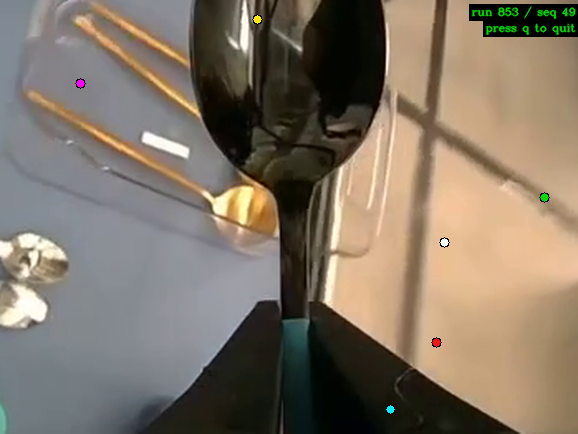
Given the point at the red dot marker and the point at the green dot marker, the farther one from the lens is the point at the green dot marker.
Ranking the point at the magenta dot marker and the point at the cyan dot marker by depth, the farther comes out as the point at the magenta dot marker.
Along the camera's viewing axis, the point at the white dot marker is 79 inches out.
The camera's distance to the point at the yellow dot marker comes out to 4 inches.
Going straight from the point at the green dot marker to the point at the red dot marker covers 40 inches.
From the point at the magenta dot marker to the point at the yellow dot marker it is 13 inches.
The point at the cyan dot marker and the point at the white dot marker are 79 inches apart.
